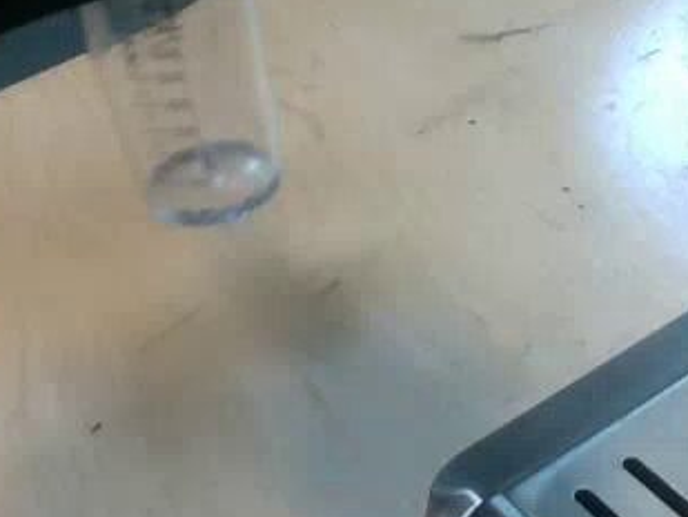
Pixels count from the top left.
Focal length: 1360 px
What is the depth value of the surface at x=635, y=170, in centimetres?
51.8 cm.

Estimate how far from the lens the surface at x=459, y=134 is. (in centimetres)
55.6 cm.

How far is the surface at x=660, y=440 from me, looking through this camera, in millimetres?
340 mm.

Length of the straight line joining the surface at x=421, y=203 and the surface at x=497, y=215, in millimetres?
31 mm.

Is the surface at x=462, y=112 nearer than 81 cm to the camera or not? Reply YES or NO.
YES.

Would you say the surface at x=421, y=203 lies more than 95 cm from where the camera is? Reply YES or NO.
NO.

